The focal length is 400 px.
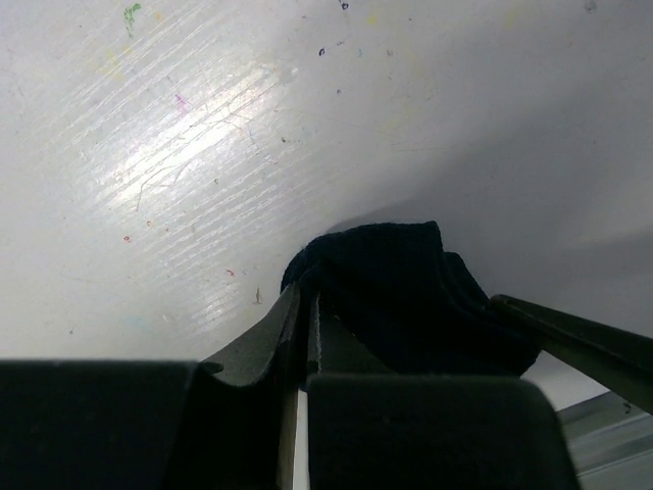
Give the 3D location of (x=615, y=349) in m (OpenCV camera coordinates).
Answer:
(0.064, 0.022, 0.087)

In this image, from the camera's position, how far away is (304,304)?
12.4 cm

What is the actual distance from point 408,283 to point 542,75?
0.081 m

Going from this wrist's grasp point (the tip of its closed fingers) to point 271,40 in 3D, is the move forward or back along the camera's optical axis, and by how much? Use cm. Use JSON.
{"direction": "back", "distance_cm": 1.9}

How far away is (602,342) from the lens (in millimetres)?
88

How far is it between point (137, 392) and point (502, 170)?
0.447ft

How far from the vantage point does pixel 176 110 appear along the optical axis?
14.1 cm

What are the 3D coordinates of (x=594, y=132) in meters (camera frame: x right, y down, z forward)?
(0.089, -0.038, 0.131)

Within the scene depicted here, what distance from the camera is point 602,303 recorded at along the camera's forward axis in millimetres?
151

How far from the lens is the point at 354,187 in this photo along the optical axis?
5.69 inches

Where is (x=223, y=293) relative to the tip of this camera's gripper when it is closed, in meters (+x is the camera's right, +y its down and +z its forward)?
(-0.036, 0.001, 0.015)

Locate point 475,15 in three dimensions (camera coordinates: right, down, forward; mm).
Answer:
(47, -72, 123)

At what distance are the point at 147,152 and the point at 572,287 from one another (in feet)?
0.549

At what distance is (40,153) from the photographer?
150 mm

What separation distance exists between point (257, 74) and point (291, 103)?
0.015 meters

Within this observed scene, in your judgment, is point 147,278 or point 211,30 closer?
point 211,30

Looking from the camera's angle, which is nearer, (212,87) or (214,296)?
(212,87)

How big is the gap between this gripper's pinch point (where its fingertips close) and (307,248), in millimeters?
18

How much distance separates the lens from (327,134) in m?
0.139

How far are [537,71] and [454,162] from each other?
37mm

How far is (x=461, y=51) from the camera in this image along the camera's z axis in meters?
0.127

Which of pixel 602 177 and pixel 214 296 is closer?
pixel 602 177

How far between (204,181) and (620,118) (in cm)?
14.4

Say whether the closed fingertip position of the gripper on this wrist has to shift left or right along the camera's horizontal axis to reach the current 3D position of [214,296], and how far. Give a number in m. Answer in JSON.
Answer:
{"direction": "left", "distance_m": 0.040}

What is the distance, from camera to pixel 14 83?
14.2 centimetres
